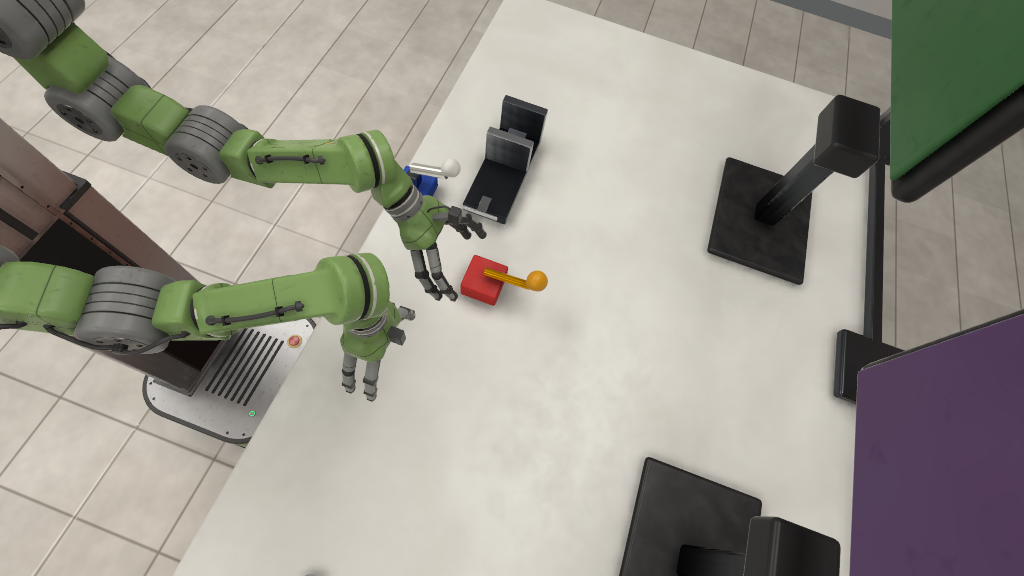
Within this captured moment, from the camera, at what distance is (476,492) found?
99.7 cm

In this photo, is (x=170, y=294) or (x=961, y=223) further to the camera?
(x=961, y=223)

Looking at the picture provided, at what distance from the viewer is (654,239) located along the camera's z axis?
4.251ft

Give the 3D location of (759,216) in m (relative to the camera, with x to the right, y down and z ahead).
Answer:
(0.664, -0.192, 1.308)

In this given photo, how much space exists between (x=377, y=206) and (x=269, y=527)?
1487mm

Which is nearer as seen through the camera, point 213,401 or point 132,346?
point 132,346

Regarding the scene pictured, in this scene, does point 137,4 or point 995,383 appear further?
point 137,4

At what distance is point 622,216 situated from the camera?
1316 mm

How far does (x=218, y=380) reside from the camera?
1554 millimetres

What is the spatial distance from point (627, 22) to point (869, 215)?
2.012 m

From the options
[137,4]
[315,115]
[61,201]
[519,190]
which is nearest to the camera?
[61,201]

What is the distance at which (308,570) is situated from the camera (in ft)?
2.995

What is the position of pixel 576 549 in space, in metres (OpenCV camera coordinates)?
(0.129, 0.522, 0.972)

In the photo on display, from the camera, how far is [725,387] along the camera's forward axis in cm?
114.4

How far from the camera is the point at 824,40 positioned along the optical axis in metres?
2.959

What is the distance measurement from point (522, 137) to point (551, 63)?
38.8cm

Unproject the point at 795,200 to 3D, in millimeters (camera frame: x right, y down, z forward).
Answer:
(708, -219, 1217)

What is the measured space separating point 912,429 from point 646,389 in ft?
2.004

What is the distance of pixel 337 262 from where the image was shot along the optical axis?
548mm

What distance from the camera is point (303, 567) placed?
0.914 metres

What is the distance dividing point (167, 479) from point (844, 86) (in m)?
3.752

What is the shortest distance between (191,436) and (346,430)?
1.059 m

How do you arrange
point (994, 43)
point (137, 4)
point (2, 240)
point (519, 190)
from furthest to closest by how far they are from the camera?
1. point (137, 4)
2. point (519, 190)
3. point (2, 240)
4. point (994, 43)
